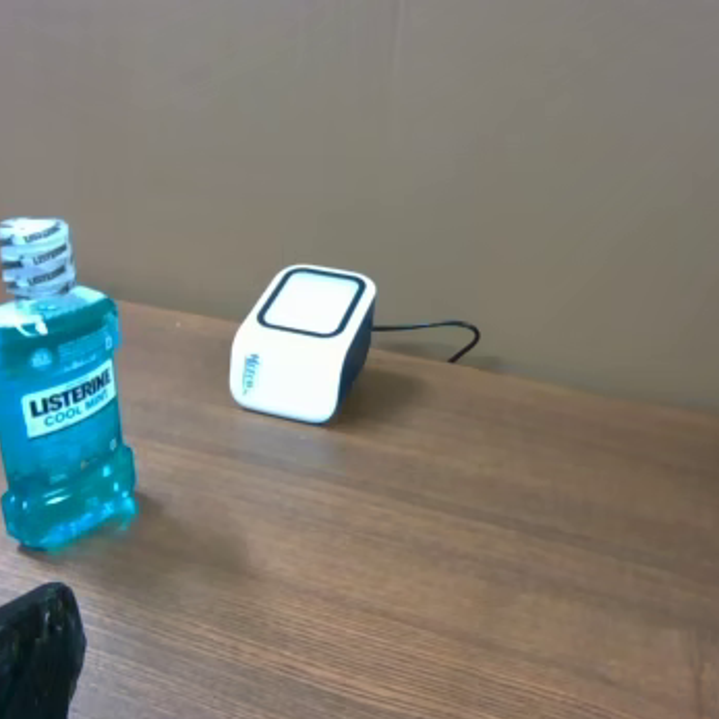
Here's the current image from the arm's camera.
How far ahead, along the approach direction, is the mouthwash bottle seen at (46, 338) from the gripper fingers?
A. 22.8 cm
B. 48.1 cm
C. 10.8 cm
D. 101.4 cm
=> A
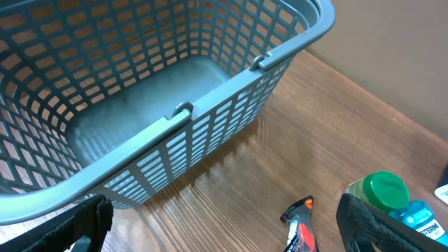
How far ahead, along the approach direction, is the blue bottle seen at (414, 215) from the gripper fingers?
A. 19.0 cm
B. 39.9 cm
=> A
